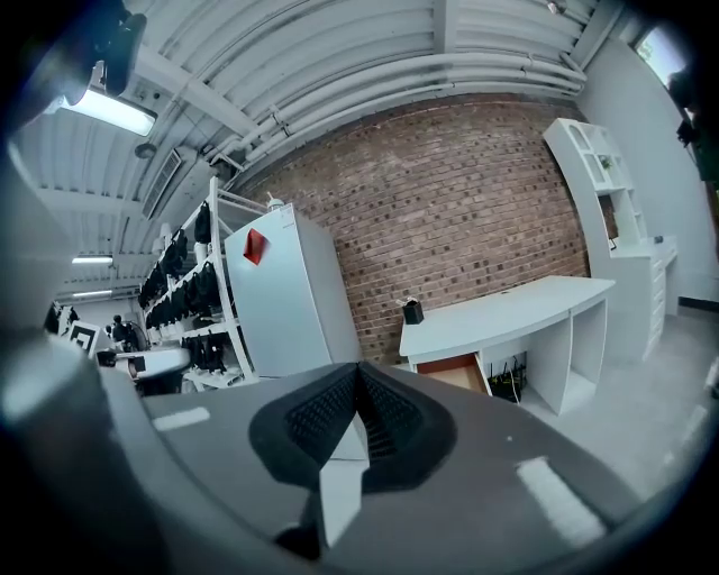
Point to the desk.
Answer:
(518, 308)

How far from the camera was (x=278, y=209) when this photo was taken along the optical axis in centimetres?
75.9

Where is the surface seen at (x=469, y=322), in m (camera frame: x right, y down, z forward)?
(0.553, 0.221, 0.759)

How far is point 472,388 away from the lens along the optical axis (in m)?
0.607

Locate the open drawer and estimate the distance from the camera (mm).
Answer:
[457,371], 716 mm

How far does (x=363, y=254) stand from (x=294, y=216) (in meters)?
0.654

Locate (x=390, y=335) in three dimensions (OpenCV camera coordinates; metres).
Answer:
(0.239, 0.438, 1.279)

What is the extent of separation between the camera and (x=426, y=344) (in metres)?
0.693

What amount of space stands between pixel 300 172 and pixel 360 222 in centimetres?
82.8

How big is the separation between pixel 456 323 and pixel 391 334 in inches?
22.66

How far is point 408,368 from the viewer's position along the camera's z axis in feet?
4.000

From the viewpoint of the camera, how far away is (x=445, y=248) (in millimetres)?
1143

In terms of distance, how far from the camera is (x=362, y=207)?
1288 millimetres

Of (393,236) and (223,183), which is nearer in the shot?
(393,236)

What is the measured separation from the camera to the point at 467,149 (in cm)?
103.2

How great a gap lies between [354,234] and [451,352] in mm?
1047

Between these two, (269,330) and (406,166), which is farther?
(406,166)

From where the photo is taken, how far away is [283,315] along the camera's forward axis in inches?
30.42

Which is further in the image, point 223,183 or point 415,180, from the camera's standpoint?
point 223,183
